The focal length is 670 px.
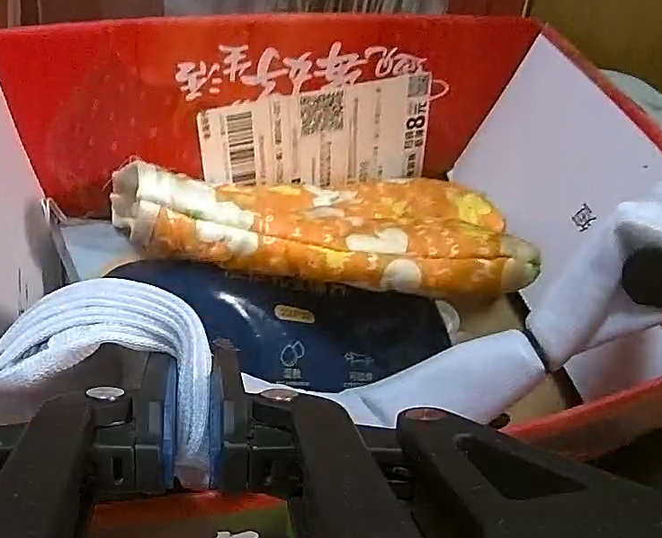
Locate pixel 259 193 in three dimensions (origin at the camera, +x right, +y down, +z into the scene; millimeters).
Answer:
(-27, -28, 249)

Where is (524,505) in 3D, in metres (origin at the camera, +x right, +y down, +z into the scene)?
(0.024, 0.028, 0.073)

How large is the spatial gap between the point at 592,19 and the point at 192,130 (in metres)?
0.551

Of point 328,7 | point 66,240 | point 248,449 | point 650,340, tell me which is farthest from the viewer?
point 328,7

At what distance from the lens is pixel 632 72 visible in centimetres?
72.0

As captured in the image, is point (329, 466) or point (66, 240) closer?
point (329, 466)

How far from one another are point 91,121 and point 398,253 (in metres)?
0.153

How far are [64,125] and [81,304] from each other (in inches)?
6.73

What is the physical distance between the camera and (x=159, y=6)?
0.515 metres

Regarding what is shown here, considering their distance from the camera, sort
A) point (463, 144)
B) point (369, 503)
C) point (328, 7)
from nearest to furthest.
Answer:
point (369, 503) < point (463, 144) < point (328, 7)

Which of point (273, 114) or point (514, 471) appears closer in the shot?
point (514, 471)

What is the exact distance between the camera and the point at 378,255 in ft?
0.803

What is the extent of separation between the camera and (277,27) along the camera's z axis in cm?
28.9

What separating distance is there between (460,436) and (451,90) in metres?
0.285

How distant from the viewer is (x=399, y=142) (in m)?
0.361

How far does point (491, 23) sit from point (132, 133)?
194 millimetres

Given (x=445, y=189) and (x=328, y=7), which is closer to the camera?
(x=445, y=189)

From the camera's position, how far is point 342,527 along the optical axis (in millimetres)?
68

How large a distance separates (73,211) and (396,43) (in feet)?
0.603

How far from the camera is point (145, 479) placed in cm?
9.4

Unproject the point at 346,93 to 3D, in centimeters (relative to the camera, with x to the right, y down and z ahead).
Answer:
(0.9, -8.7, 32.6)

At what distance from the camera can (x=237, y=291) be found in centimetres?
23.5

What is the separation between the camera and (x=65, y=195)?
12.15 inches
